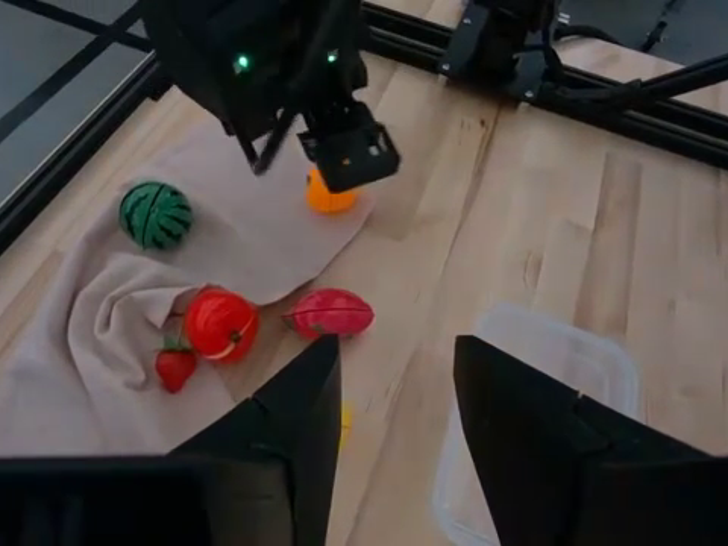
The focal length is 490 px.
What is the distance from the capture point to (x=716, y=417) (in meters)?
0.443

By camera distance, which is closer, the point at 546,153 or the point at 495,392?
the point at 495,392

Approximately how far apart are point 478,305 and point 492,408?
40.1 cm

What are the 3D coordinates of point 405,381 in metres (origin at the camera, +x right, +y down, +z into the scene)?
(0.036, 0.095, 0.429)

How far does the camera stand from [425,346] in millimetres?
448

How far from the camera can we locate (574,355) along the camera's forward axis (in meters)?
0.455

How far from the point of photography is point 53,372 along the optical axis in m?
0.382

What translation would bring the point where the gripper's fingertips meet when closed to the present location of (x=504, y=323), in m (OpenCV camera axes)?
(0.101, 0.020, 0.273)

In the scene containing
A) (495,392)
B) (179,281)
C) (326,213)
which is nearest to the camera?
(495,392)

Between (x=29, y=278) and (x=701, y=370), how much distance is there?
0.633m

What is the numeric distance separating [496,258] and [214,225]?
11.17 inches

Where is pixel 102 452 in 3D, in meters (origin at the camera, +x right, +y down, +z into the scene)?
(-0.196, 0.134, 0.360)

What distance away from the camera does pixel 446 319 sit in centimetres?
46.3

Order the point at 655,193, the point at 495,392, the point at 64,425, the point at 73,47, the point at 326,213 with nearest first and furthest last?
the point at 495,392 → the point at 64,425 → the point at 326,213 → the point at 655,193 → the point at 73,47

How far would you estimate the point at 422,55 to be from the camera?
64.3 cm

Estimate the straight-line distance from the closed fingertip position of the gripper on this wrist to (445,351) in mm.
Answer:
348

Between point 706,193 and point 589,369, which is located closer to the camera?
point 589,369

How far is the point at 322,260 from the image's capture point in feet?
1.567

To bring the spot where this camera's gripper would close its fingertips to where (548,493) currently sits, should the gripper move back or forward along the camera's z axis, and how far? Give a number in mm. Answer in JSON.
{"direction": "back", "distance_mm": 44}

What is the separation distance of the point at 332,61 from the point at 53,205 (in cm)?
34.6

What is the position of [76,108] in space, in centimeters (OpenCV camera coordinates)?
(-100.6, -57.6, 168.9)

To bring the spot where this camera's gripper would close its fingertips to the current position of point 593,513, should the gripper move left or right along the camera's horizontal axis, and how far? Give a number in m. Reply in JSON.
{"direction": "right", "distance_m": 0.018}

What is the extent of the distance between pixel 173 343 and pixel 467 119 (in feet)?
1.420

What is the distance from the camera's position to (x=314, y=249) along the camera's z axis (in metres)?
0.483

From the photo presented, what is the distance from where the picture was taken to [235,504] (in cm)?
4.1

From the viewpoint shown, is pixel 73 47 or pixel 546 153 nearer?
pixel 546 153

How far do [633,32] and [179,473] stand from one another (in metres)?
2.697
